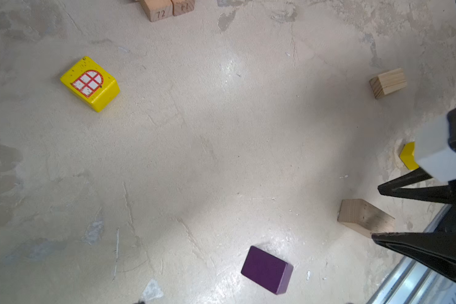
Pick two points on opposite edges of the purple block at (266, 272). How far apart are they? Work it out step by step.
Real size ≈ 3.1 cm
Opposite edges: (260, 285), (274, 256)
Size in the image = √((274 - 260)² + (285 - 256)²) = 32 px
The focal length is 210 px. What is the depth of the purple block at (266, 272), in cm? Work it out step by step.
Depth = focal length · real size / size in the image = 210 · 3.1 / 32 = 20.3 cm
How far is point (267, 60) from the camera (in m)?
0.257
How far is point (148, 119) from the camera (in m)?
0.202
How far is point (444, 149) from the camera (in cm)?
12.2
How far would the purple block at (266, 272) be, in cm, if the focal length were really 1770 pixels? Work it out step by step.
Depth = focal length · real size / size in the image = 1770 · 3.1 / 32 = 171.5 cm
